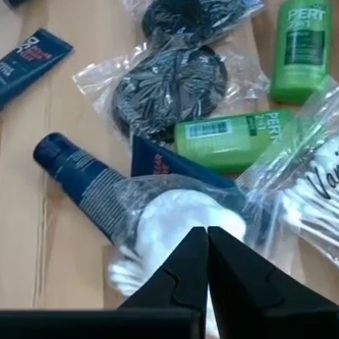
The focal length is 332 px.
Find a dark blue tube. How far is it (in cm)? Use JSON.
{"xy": [81, 176], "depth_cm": 22.8}
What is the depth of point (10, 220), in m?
0.251
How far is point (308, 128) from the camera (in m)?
0.210
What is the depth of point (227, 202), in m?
0.196
